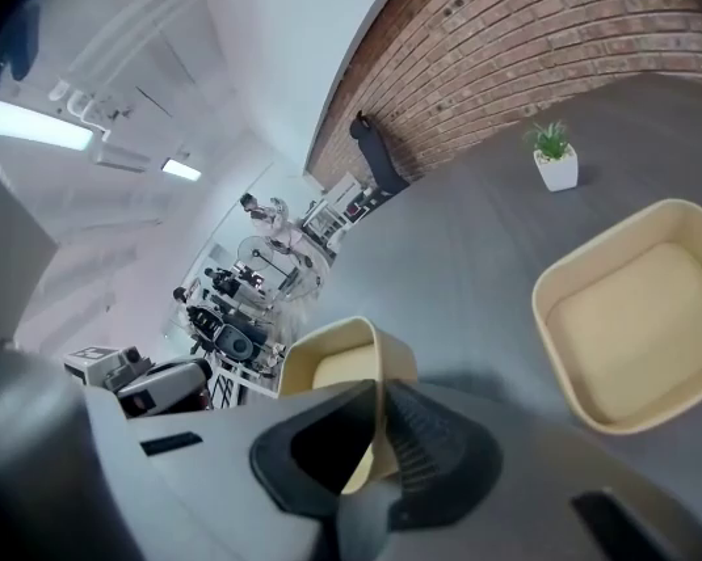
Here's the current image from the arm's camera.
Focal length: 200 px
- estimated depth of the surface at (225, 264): 174.6in
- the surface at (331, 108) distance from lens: 60.6in
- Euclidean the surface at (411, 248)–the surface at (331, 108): 78.5in
